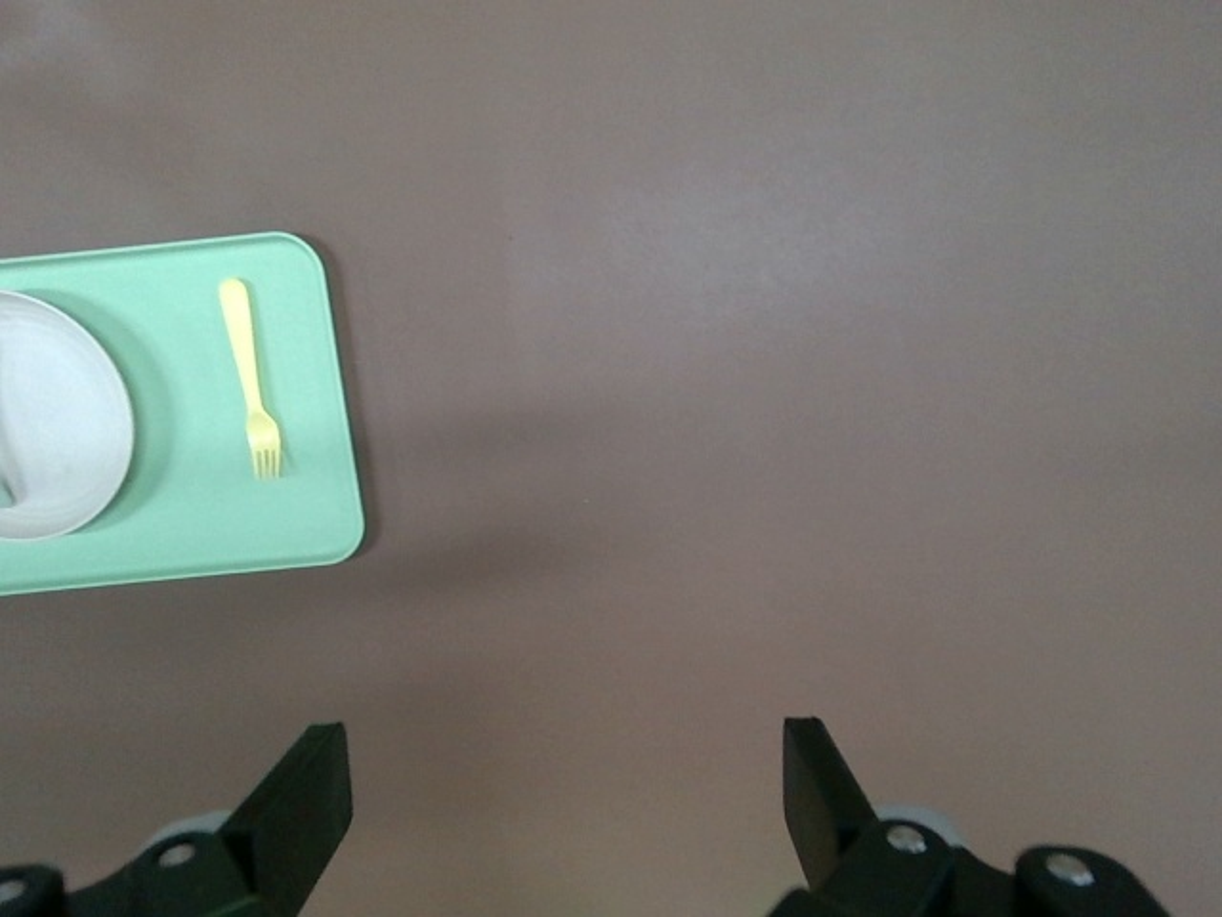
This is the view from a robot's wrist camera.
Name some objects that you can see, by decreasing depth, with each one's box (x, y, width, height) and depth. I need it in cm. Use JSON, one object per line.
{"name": "mint green tray", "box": [0, 233, 363, 361], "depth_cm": 60.4}
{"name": "yellow fork", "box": [220, 279, 63, 201], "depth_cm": 59.1}
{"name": "white plate", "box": [0, 290, 134, 251], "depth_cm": 59.0}

